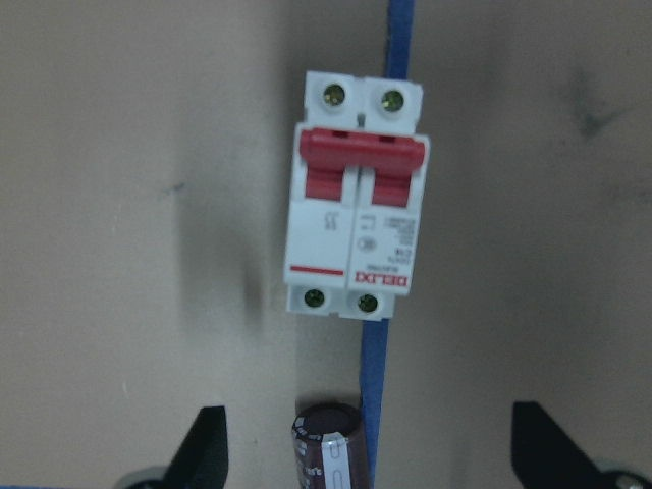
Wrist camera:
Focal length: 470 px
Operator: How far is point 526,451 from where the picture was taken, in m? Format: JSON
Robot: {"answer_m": 0.136}
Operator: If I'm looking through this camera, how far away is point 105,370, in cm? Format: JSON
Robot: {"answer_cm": 20.6}
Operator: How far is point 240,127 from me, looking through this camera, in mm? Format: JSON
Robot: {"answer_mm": 185}
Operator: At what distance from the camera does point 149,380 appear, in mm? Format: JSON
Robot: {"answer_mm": 207}
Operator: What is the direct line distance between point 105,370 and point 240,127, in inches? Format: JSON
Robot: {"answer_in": 4.8}
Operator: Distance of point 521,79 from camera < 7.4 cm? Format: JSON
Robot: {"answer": false}
